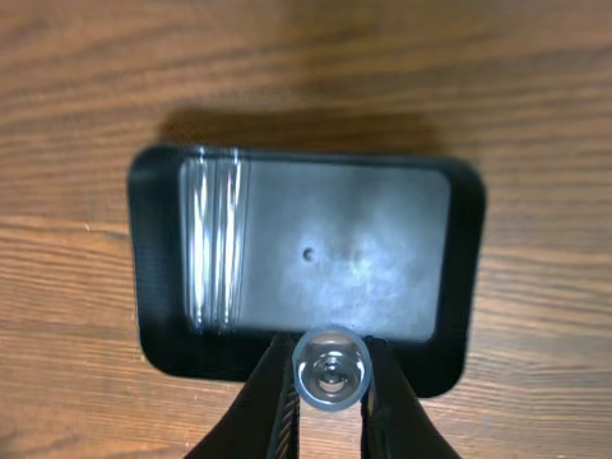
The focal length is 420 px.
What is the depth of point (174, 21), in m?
0.238
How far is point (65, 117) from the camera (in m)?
0.256
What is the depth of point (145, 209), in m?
0.228
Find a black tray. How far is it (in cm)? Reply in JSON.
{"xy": [358, 256], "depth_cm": 25.6}
